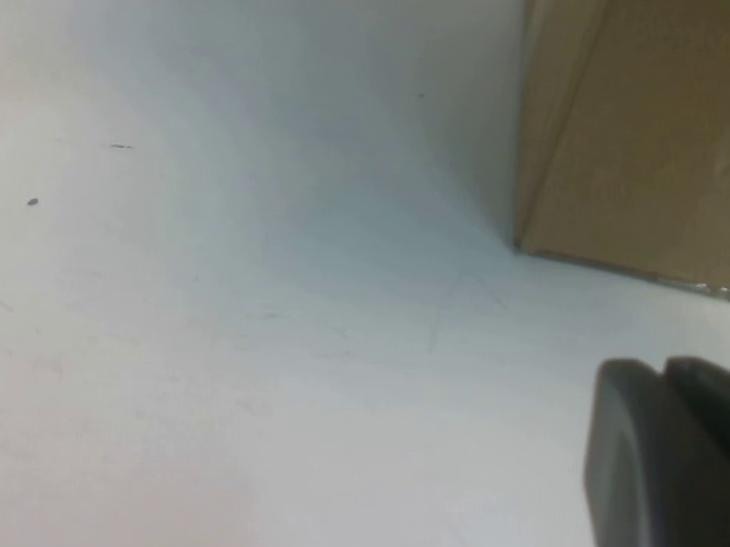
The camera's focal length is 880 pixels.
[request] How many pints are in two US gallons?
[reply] 16 pints
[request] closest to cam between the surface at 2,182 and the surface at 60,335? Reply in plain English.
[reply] The surface at 60,335, it seems.
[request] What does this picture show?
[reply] It shows a brown cardboard box on a pale, scuffed surface, with part of a dark gripper in the lower right corner.
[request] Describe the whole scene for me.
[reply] Most of the view is a pale, whitish surface with small dark specks and faint scratches. Part of a brown cardboard box comes in at the upper right, and a blurry dark gripper shows at the lower right. The rest of the surface looks empty.
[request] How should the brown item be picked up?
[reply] Grip it gently by opposite sides so the cardboard isn't crushed.
